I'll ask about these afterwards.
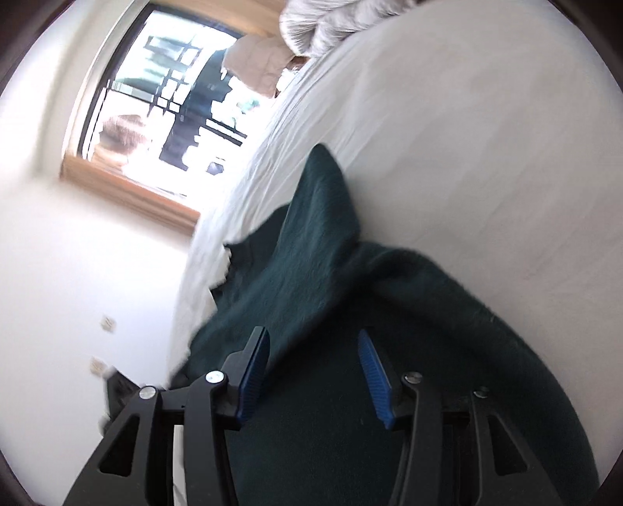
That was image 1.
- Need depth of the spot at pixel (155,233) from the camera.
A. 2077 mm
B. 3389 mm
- A
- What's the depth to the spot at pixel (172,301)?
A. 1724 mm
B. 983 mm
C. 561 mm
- A
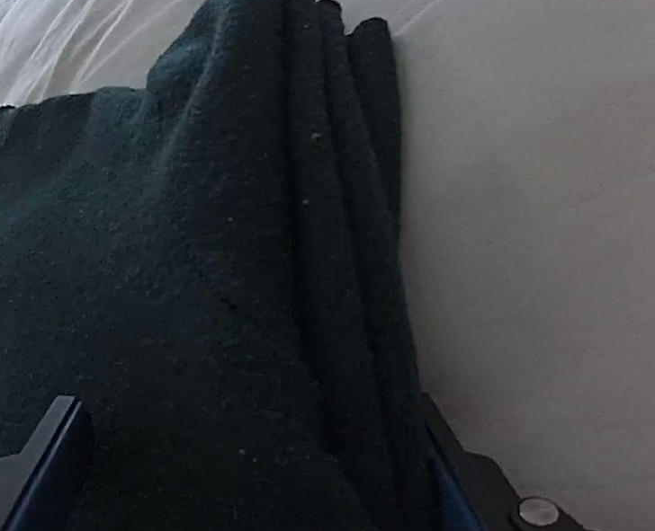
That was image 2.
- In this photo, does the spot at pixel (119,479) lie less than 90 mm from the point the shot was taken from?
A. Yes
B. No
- B
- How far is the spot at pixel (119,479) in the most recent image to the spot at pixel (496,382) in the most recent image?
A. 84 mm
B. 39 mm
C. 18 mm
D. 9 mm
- A
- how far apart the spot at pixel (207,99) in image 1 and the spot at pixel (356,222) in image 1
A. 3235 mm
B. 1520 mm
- A
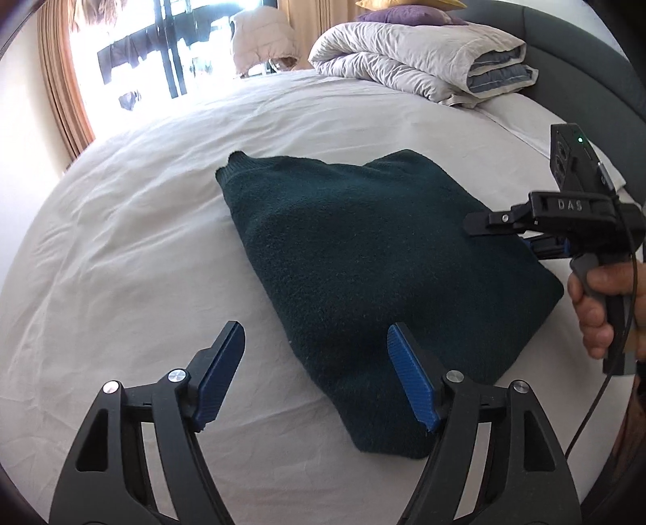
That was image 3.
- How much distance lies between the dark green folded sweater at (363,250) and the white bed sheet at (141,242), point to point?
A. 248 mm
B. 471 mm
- A
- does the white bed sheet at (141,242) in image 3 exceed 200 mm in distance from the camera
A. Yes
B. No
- A
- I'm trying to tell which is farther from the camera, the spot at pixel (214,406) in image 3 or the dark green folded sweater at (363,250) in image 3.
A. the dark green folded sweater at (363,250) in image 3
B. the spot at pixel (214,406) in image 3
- A
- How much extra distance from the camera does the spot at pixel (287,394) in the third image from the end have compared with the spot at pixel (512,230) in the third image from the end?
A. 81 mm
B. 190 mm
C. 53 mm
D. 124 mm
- A
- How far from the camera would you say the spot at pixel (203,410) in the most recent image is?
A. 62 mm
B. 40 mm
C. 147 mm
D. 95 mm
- A
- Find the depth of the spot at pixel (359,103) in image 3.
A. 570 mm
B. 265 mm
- A
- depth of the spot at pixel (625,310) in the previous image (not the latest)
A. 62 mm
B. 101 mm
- B
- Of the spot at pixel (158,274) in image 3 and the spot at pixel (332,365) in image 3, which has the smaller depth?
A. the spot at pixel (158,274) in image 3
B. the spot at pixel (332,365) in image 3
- B
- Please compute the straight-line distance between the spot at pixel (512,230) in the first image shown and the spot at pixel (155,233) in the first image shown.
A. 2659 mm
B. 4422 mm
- A
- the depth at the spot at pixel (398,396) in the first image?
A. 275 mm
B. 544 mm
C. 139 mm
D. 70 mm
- D
